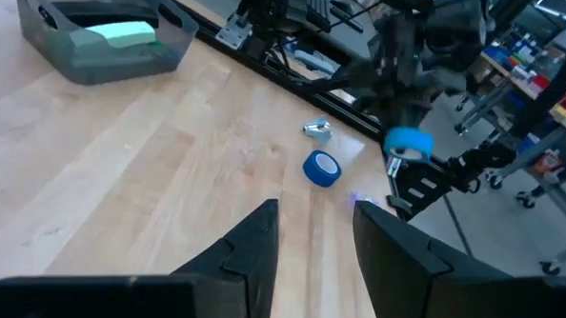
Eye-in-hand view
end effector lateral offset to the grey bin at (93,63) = 9.6 inches left
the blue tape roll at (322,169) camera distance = 19.2 inches
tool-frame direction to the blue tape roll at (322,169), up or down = down
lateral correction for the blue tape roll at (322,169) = right
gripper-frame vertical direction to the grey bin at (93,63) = up
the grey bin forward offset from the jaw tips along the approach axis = 11.4 inches
